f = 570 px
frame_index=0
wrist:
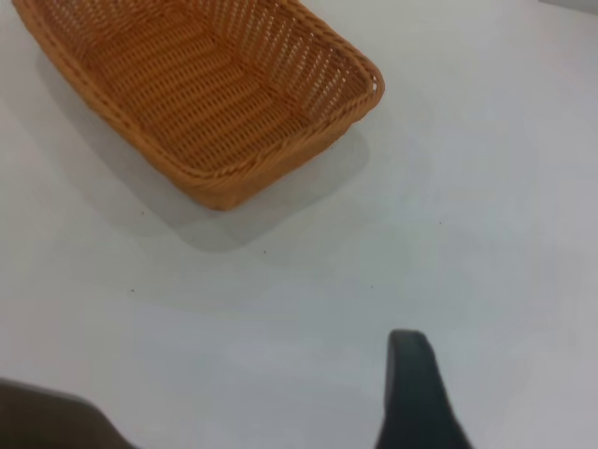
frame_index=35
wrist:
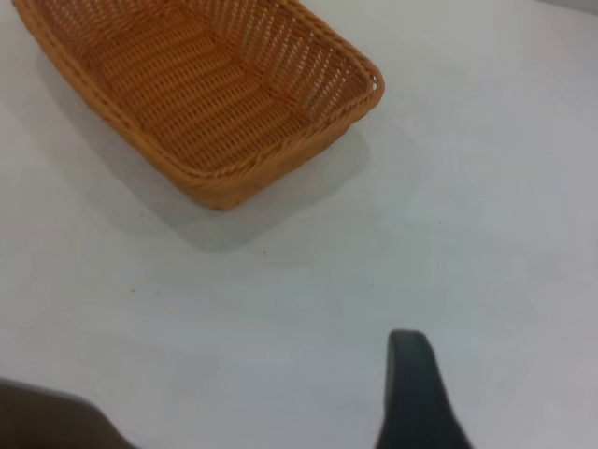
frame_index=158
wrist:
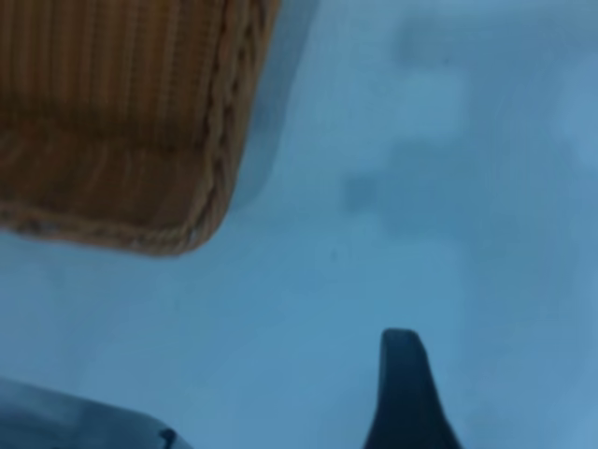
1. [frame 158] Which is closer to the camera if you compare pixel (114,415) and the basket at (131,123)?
That's the basket at (131,123).
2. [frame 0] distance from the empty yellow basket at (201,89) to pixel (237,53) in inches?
About 2.2 inches, straight-line.
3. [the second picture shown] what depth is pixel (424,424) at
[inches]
It's about 3.5 inches away.
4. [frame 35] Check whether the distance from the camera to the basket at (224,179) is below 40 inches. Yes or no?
yes
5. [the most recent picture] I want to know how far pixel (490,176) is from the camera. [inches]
12.9 inches.
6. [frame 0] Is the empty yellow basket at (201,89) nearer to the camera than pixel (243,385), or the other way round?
It looks like pixel (243,385) is nearer.
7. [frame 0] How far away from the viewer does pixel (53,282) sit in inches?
Approximately 17.6 inches.
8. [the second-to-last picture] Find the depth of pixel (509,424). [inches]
The depth is 16.9 inches.
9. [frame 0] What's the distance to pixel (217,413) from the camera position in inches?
16.2 inches.
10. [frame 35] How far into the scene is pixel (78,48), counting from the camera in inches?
Somewhere near 20.9 inches.
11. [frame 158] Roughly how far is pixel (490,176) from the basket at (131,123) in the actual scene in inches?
Roughly 8.2 inches.
